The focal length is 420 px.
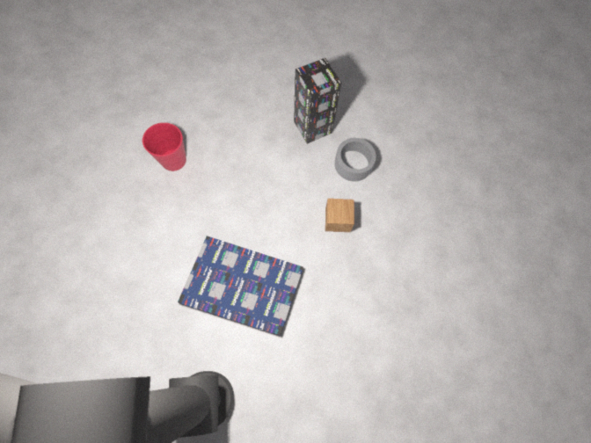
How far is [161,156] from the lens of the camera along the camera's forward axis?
94.0 centimetres

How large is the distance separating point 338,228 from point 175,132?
0.43 m

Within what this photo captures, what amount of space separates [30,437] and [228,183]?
2.555ft

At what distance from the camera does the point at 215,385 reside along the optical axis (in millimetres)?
741

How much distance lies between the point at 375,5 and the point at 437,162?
1.744 feet

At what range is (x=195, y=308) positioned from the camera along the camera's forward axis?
36.15 inches

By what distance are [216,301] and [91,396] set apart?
61.8 centimetres

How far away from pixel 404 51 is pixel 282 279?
0.74 meters

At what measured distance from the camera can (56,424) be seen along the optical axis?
0.28 m

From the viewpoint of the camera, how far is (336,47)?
117.2cm

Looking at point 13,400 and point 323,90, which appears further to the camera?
point 323,90

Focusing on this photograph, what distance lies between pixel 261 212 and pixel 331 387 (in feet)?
1.38

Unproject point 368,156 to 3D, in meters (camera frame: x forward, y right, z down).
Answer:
(1.033, 0.183, -0.161)

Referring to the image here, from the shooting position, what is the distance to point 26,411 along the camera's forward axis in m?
0.29

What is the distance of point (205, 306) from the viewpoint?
35.43 inches

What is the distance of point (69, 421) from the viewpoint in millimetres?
280

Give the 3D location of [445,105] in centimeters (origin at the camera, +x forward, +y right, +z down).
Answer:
(111.5, 40.9, -31.6)

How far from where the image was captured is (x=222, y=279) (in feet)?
3.02

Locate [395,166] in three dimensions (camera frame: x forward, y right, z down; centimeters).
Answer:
(104.9, 25.4, -14.0)
